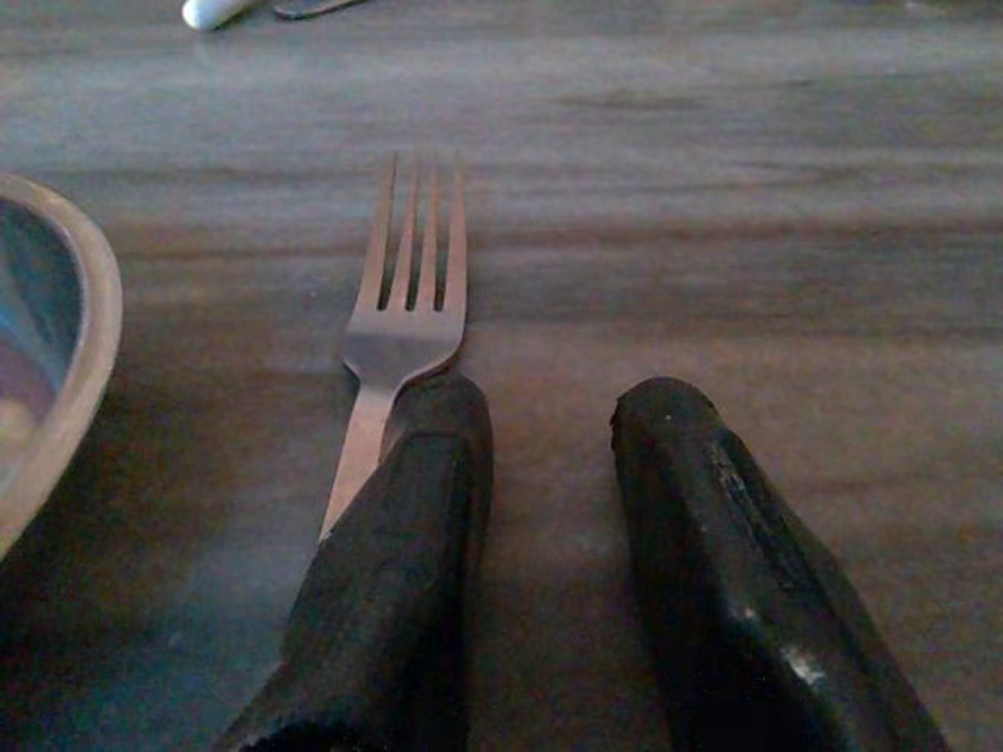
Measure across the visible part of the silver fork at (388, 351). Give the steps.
Real size ≈ 2.1 cm
Opposite edges: (343, 340), (445, 365)
Size in the image = √((445 - 343)² + (365 - 340)²) = 105 px
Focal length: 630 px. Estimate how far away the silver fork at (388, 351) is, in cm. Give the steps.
Distance = focal length · real size / size in the image = 630 · 2.1 / 105 = 12.6 cm
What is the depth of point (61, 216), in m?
0.097
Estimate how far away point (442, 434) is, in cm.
8.3
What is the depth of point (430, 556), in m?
0.062
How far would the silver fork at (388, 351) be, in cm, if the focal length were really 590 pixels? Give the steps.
Distance = focal length · real size / size in the image = 590 · 2.1 / 105 = 11.8 cm
